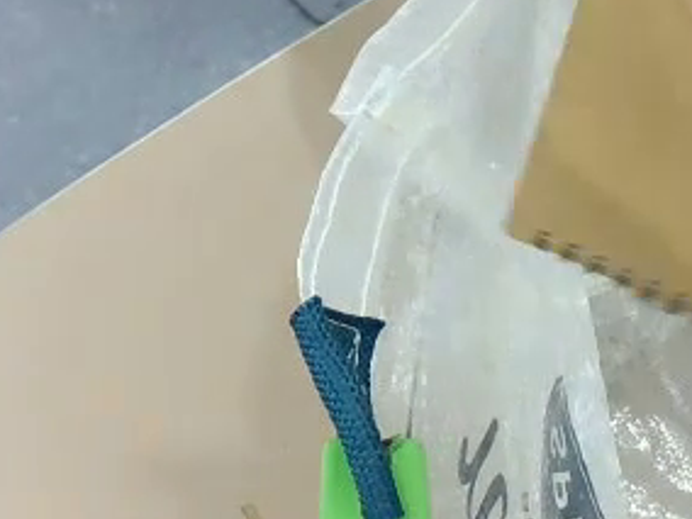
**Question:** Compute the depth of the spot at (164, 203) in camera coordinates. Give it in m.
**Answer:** ~0.427 m.

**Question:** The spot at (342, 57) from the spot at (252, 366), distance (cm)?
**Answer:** ~15.8 cm.

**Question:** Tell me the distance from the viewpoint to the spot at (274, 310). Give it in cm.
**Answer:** ~41.1 cm.

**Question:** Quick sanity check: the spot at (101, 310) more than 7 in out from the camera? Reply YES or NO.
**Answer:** YES.

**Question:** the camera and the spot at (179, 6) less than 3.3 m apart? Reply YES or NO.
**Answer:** YES.

